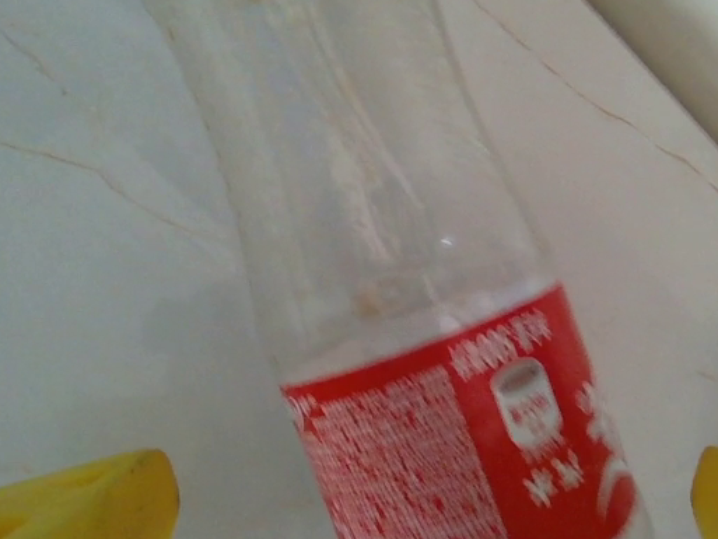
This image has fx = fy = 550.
Gripper-to-bottle located at (419, 335) alignment offset, please.
Answer:
left: 0.3 cm, up: 2.5 cm
how much further does the gripper need to advance to be level with the bottle located at (419, 335)
Answer:
0.6 cm
